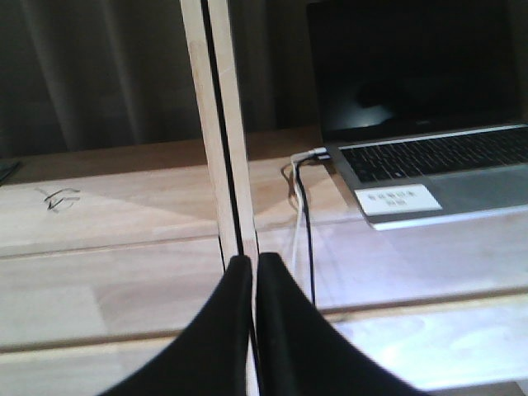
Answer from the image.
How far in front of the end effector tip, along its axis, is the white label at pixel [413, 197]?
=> Around 31.5 cm to go.
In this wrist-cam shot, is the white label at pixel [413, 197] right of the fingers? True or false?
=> true
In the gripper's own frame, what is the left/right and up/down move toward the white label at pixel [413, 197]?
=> The gripper should go 18.3 cm to the right and 11.4 cm down.
